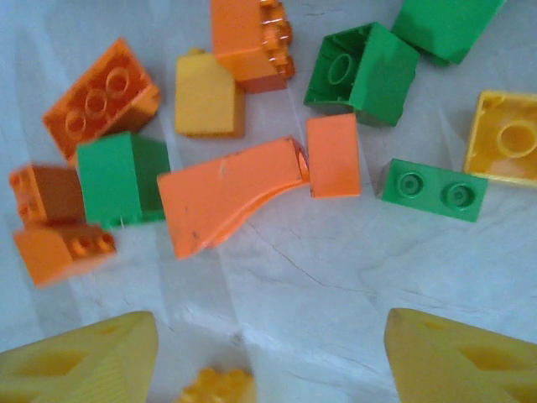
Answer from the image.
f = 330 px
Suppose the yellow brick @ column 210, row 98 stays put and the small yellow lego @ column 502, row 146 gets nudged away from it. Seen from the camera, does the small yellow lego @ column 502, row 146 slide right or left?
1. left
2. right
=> 2.
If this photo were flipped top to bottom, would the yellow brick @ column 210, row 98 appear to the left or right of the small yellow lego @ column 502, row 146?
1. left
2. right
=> 1.
